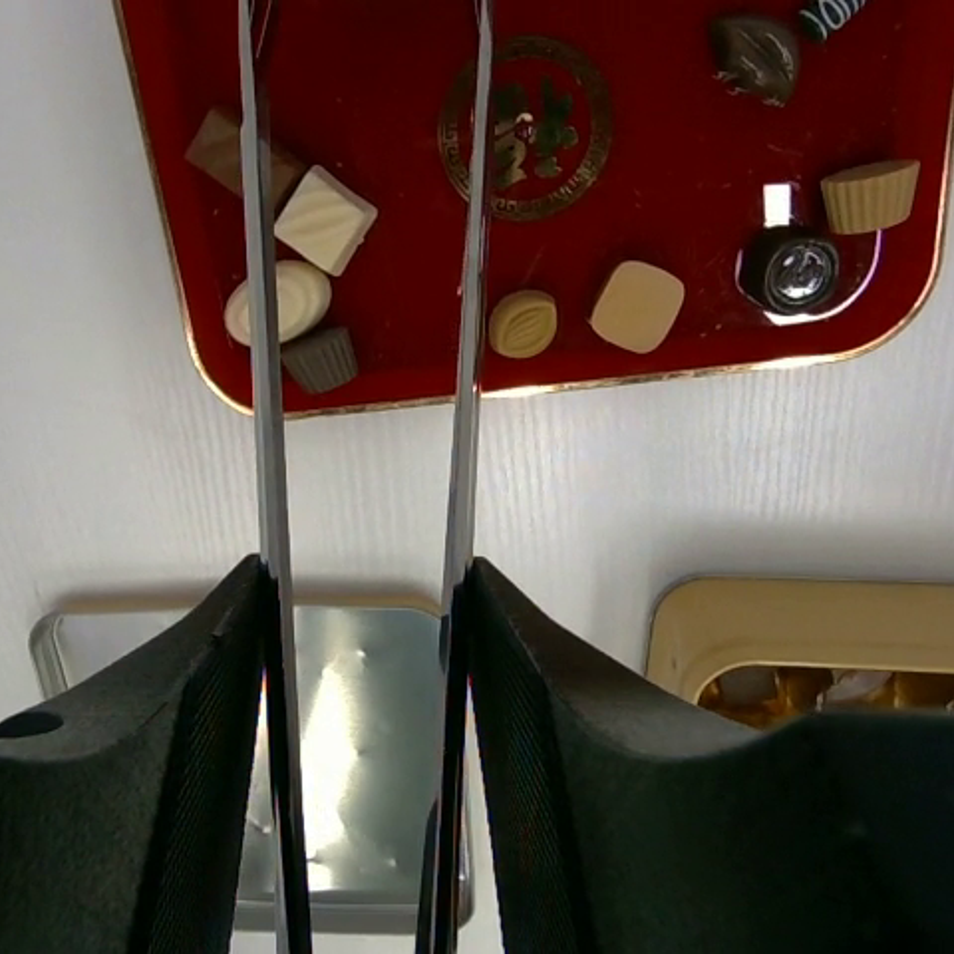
Query: The white square at pixel (326,219) is the destination. Which way should the dark round embossed chocolate at pixel (754,48) be pushed: left or right?
Result: left
Query: Which way does the white square at pixel (326,219) have to go in the picture to reach the dark round embossed chocolate at pixel (754,48)? Up or down?
Result: up
Query: relative to the white square at pixel (326,219), is the red tray at pixel (362,70) down or up in the photo
Result: up
Query: Pretend the robot grabs the red tray at pixel (362,70) and brings it to the dark round embossed chocolate at pixel (754,48). Does the gripper carry it left or right in the frame?
Result: right
Query: Is it true that advancing the gripper 31 centimeters would make its fingertips overshoot the dark round embossed chocolate at pixel (754,48)? (yes/no)
Result: yes
Query: Would moving the gripper ahead by 6.4 centimeters carry its fingertips past the white square at pixel (326,219)? (yes/no)
Result: no
